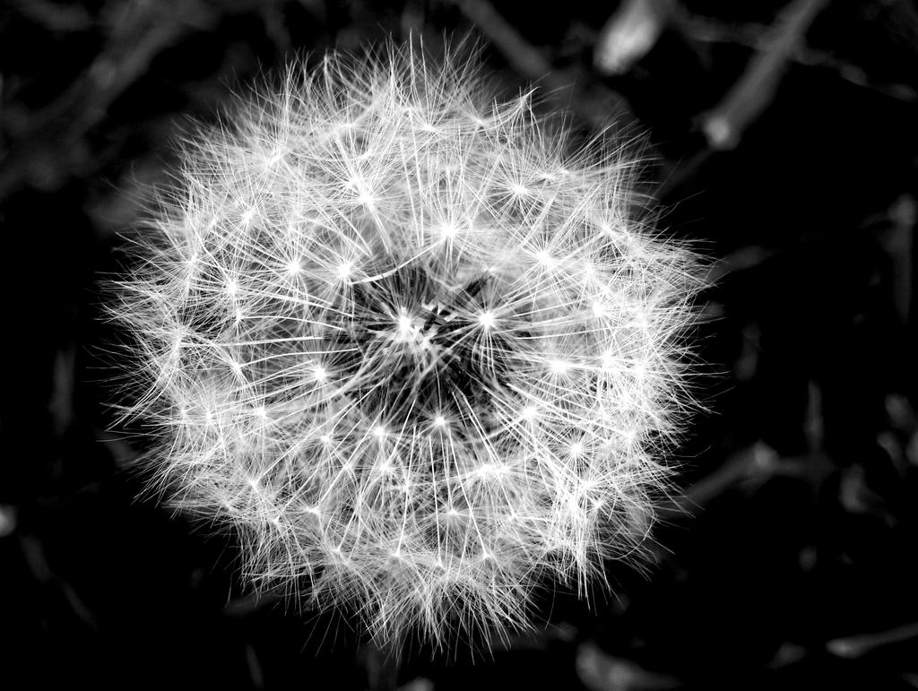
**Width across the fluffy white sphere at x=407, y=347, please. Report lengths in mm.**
42

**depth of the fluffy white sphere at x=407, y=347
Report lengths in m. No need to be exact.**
0.06

